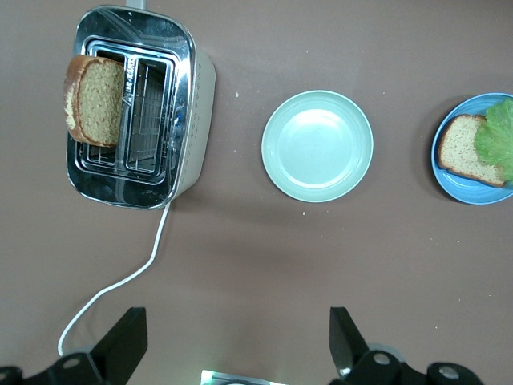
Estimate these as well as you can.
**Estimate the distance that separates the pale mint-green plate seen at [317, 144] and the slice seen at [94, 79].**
Around 37.1 centimetres.

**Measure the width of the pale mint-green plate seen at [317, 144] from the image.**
Around 19.9 centimetres.

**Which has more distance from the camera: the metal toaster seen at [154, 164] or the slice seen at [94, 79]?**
The metal toaster.

